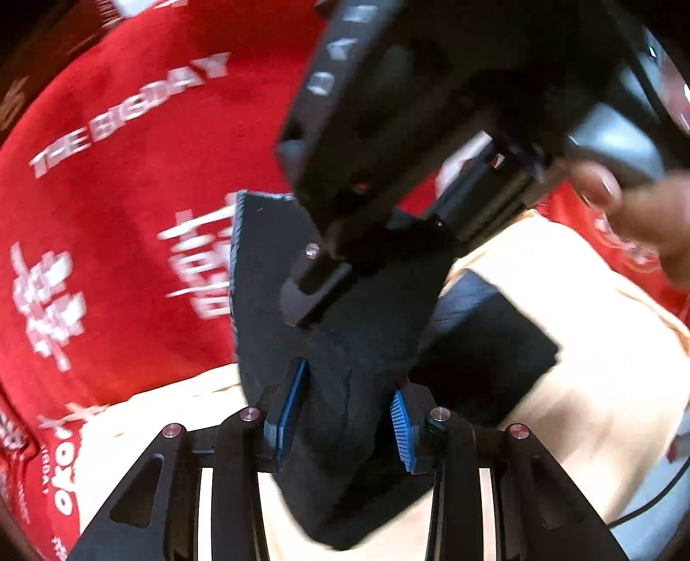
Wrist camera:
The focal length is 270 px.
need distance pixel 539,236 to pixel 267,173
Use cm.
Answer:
43 cm
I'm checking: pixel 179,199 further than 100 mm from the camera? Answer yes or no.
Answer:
yes
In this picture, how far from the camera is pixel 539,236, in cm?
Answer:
36 cm
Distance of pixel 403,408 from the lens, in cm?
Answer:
8 cm
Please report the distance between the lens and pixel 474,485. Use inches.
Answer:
2 in
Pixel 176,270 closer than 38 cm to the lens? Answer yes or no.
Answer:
yes
